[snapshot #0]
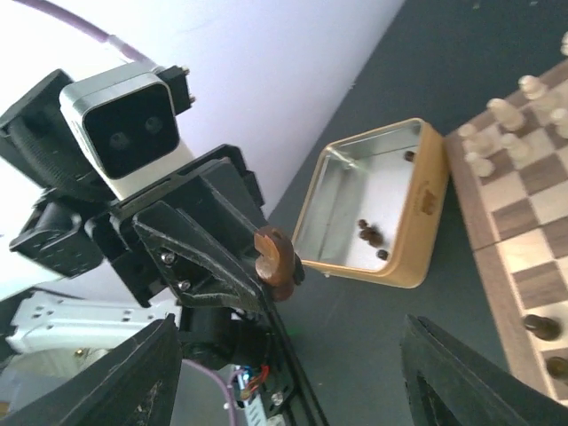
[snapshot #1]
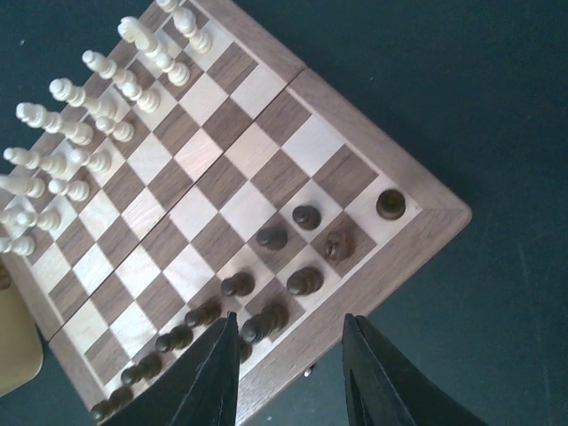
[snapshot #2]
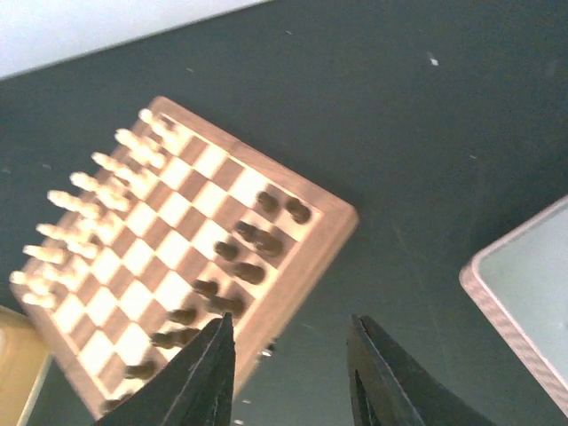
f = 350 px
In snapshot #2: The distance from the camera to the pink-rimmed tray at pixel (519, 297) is 257 mm.
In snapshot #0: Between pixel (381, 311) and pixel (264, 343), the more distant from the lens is pixel (264, 343).
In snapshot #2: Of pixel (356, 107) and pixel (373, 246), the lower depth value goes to pixel (373, 246).
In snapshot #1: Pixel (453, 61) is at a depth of 233 mm.
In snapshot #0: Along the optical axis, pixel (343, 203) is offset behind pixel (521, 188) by 231 mm.
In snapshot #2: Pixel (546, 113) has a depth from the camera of 296 mm.
